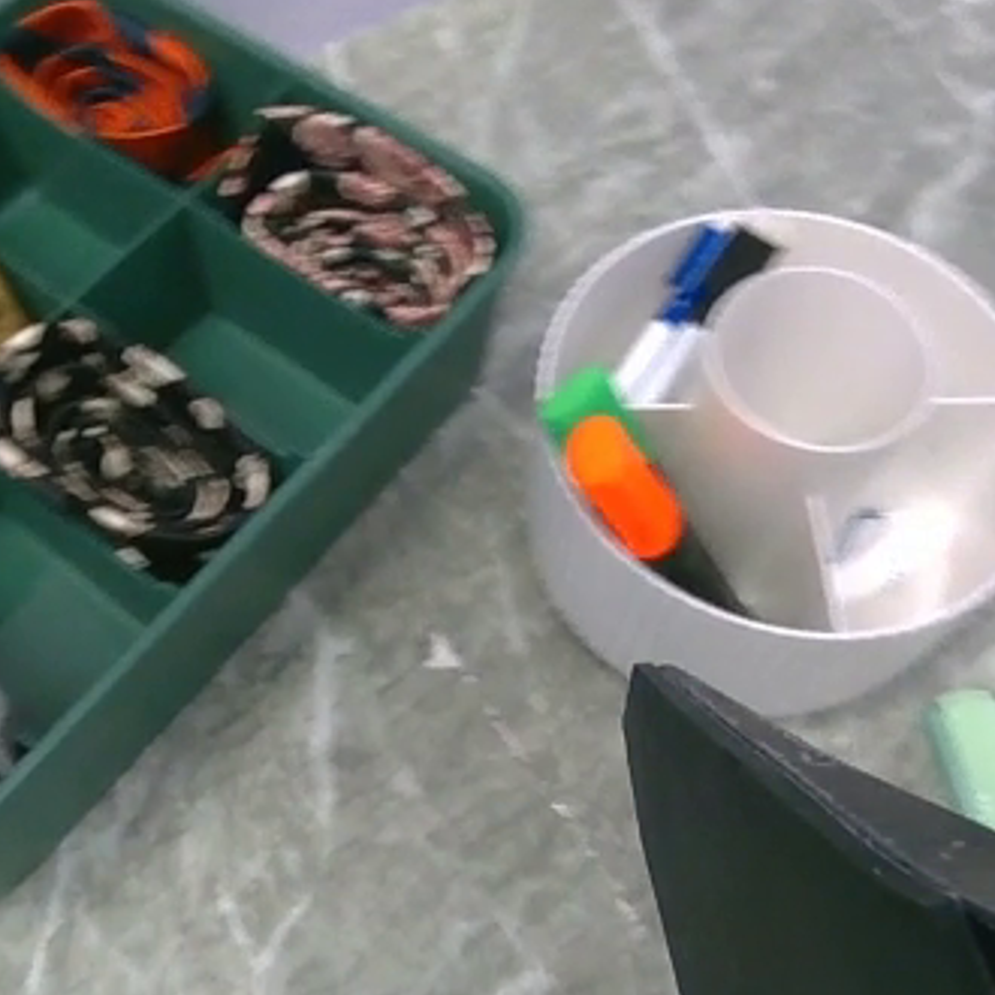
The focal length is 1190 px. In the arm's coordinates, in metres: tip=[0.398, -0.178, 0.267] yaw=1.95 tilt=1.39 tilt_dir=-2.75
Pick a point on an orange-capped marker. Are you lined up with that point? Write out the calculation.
Orange-capped marker: at (634, 505)
Spot straight below the gripper: (356, 992)
Offset right in the image ≈ 0.077 m
Offset up in the image ≈ 0.105 m
Image right, in the arm's axes = (cos(yaw), sin(yaw)) = (cos(1.95), sin(1.95)) = (-0.370, 0.929)
Image up, in the arm's axes = (-sin(yaw), cos(yaw)) = (-0.929, -0.370)
Move = offset right × image right + offset up × image up = 0.077 × (-0.370, 0.929) + 0.105 × (-0.929, -0.370) = (-0.126, 0.033) m
New position = tip + move = (0.398, -0.178) + (-0.126, 0.033) = (0.272, -0.145) m
Length of the move = √((-0.126)² + 0.033²) = 0.130 m
Lined up (within 0.02 m)? 0.130 ≥ 0.02, so no
